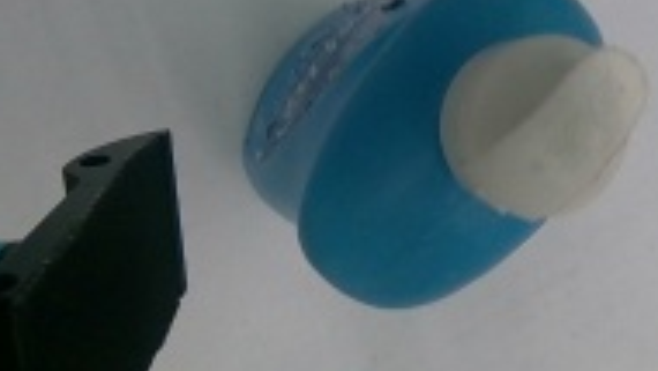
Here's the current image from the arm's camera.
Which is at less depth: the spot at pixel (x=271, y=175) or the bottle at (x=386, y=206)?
The bottle at (x=386, y=206)
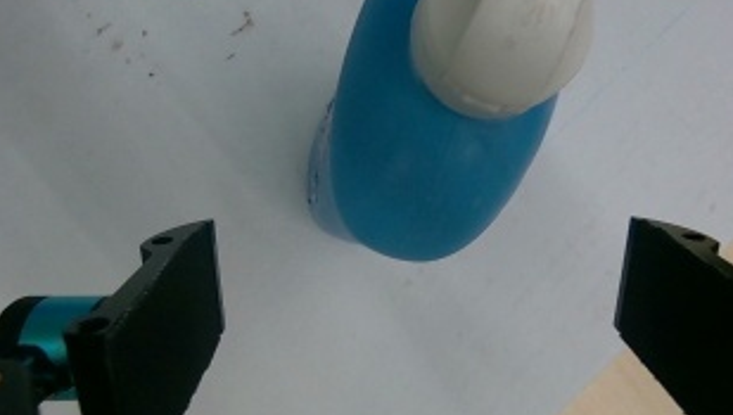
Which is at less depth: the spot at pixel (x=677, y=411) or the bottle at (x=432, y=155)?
The bottle at (x=432, y=155)
